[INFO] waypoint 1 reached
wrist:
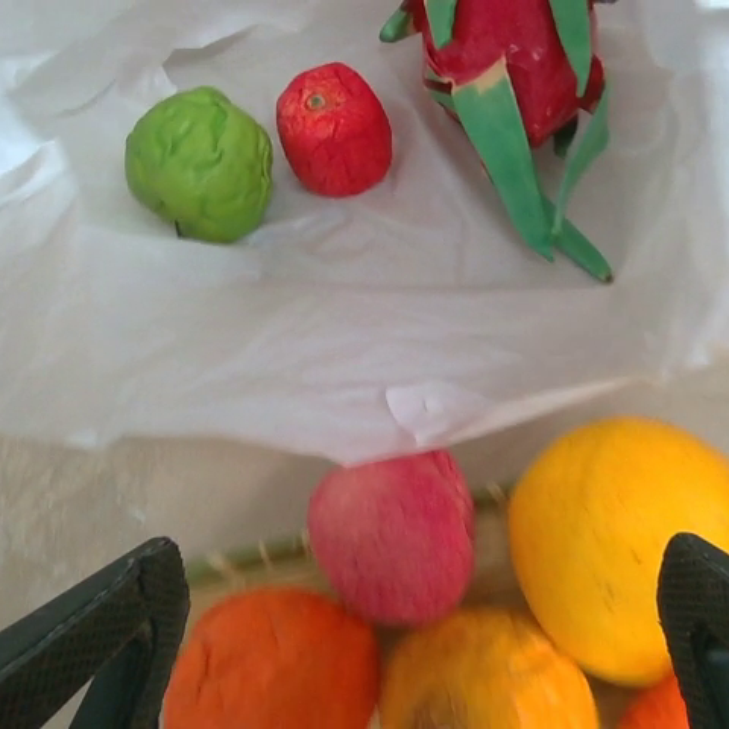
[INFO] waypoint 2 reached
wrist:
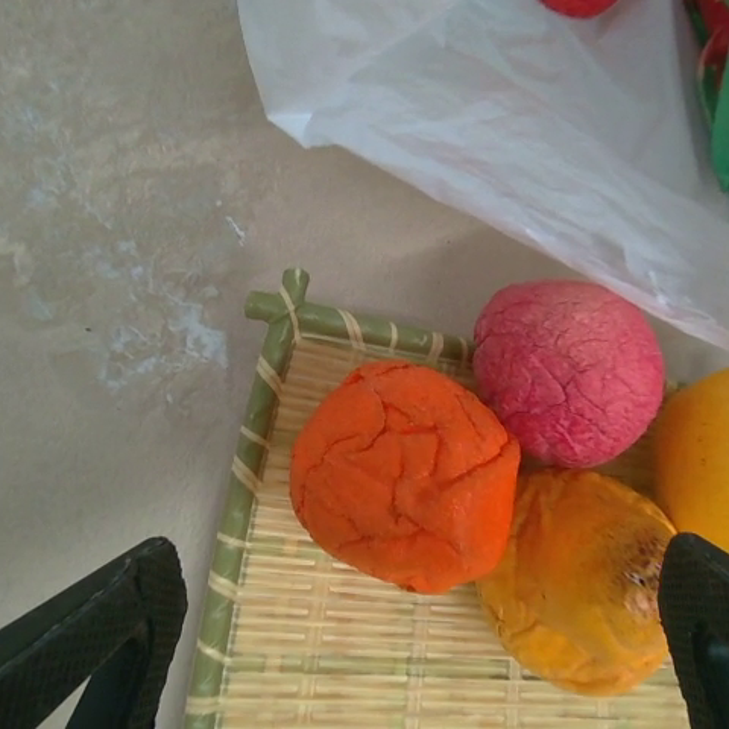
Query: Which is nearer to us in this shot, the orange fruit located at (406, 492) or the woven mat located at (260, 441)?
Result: the orange fruit
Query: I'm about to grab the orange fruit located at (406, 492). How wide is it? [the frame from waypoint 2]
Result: 2.4 inches
